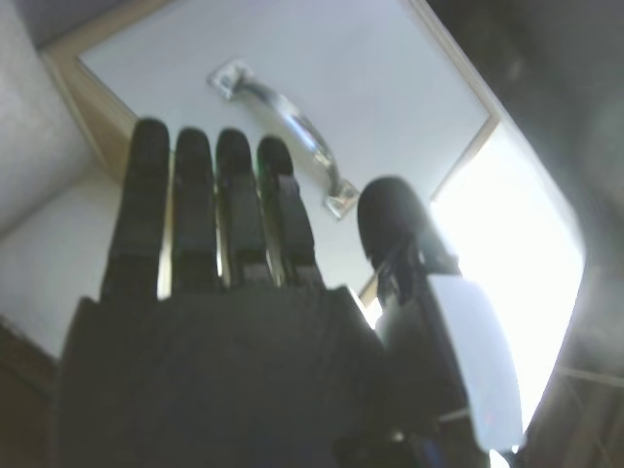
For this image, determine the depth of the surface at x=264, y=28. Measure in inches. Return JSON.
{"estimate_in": 9.2}
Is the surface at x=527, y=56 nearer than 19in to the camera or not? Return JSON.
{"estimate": false}
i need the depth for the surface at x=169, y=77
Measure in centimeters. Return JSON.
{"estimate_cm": 20.2}
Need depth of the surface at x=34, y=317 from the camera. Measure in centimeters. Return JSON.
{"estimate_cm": 29.5}
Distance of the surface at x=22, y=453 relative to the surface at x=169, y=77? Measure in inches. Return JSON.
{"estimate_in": 20.9}
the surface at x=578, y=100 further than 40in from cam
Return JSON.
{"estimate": false}
